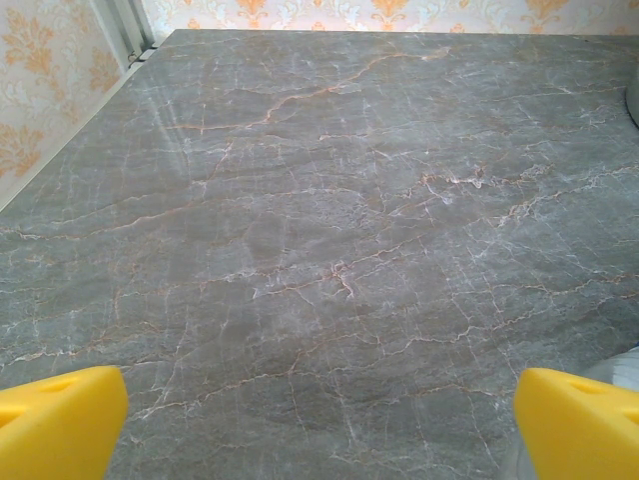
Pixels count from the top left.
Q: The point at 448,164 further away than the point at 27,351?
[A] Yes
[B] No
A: [A] Yes
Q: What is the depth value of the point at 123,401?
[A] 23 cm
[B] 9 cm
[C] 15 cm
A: [B] 9 cm
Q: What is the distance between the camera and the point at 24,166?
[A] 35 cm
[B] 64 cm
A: [A] 35 cm
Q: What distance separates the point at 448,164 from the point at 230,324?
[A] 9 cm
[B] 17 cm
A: [B] 17 cm
